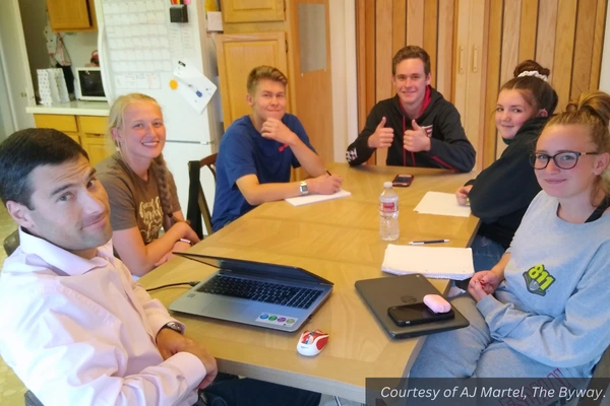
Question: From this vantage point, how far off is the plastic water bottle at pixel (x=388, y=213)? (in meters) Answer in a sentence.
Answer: The range from the camera to the plastic water bottle at pixel (x=388, y=213) is 2.351 meters.

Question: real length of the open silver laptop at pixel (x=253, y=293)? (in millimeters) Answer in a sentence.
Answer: The maximum extent of the open silver laptop at pixel (x=253, y=293) is roughly 367 millimeters.

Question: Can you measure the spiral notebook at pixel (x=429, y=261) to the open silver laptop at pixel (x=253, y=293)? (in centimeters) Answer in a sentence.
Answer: A straight line from the spiral notebook at pixel (x=429, y=261) to the open silver laptop at pixel (x=253, y=293) would be 50.3 centimeters long.

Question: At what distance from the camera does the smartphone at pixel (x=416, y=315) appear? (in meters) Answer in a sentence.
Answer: Seen from the camera, the smartphone at pixel (x=416, y=315) lies at a depth of 1.807 meters.

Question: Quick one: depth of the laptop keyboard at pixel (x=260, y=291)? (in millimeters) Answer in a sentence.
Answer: In camera coordinates, the laptop keyboard at pixel (x=260, y=291) has a depth of 1950 millimeters.

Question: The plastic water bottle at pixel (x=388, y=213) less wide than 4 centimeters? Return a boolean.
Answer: false

